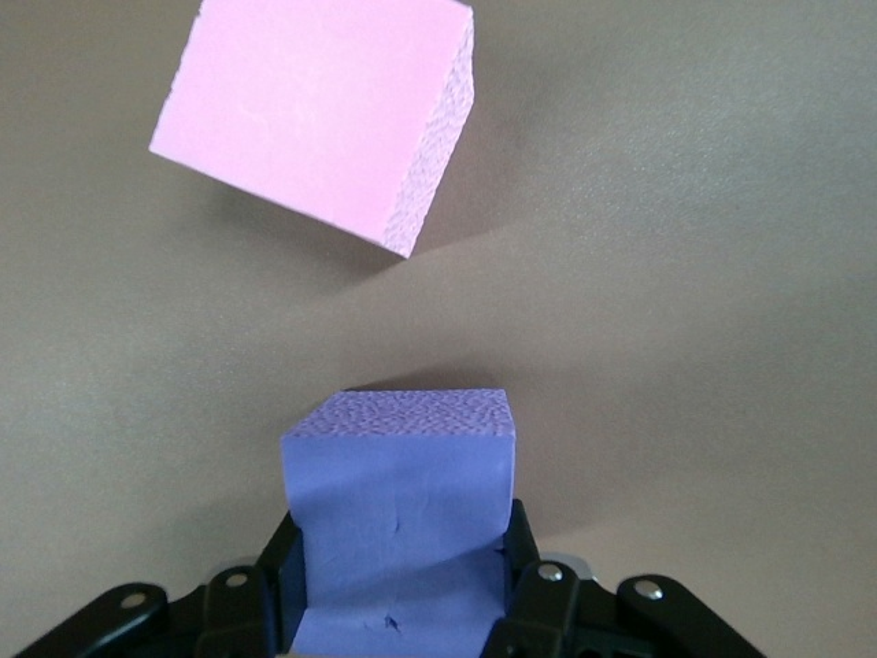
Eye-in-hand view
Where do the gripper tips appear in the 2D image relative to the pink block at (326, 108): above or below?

Below.

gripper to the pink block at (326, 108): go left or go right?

Left.

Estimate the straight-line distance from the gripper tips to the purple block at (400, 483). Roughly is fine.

Approx. 4 centimetres.

